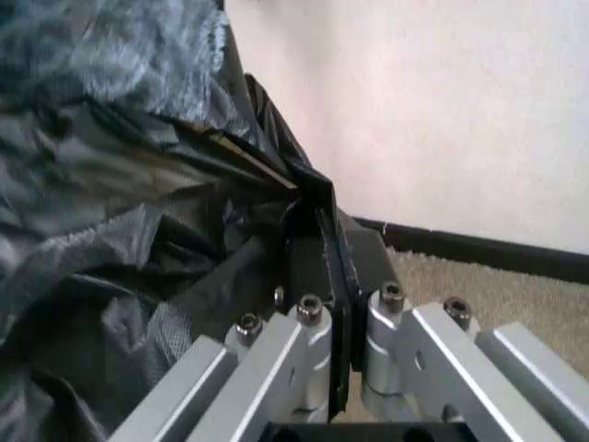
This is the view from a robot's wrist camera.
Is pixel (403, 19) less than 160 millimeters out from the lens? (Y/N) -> N
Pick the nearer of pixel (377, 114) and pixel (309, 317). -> Pixel (309, 317)
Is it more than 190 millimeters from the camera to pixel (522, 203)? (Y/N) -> Y
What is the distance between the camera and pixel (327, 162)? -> Approximately 490 millimeters
